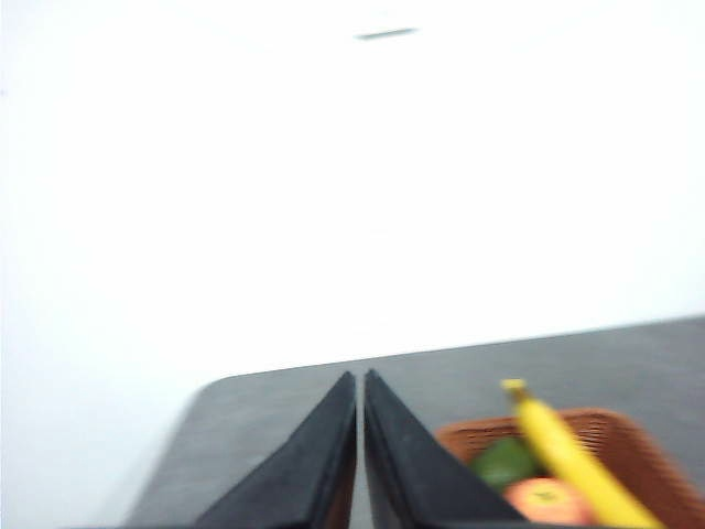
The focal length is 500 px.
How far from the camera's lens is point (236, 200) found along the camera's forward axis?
2.379 feet

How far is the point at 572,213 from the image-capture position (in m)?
0.744

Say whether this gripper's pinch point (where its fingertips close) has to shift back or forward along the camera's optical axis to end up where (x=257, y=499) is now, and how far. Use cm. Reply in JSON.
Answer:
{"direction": "back", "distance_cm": 5.1}

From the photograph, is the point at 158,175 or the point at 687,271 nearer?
the point at 158,175

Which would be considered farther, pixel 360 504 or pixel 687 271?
pixel 687 271

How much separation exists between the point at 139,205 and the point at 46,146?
14.3 cm

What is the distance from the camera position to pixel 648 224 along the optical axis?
75.4cm

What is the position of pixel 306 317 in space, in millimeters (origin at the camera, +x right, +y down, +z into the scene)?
(-84, 82, 775)

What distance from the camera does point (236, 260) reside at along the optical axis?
0.747 metres

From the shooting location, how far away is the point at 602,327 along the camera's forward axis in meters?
0.798

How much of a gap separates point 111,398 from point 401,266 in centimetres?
49.8

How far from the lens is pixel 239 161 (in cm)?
71.2

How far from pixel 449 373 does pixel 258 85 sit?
48.8cm

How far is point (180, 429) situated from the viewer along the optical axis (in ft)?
2.277

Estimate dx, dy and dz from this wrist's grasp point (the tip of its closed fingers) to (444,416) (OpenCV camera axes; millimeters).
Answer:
(104, 160, 506)

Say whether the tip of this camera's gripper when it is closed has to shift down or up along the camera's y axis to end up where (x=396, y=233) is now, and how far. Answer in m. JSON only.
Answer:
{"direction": "up", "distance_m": 0.078}

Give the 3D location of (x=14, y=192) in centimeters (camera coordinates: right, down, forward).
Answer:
(-48.7, -10.3, 70.6)

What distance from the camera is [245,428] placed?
0.673 m

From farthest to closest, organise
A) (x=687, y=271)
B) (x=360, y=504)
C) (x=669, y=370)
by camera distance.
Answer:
(x=687, y=271) → (x=669, y=370) → (x=360, y=504)

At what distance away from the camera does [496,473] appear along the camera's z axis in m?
0.434

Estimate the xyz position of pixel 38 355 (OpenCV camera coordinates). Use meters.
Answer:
(-0.490, 0.137, 0.762)

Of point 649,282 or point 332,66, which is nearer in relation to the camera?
point 332,66

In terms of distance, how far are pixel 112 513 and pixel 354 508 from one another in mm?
538

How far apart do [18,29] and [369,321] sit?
0.622 metres

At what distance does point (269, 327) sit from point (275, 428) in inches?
6.57

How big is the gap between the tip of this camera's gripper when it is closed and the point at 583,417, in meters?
0.446

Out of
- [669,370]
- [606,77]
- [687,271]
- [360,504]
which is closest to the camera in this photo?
[360,504]
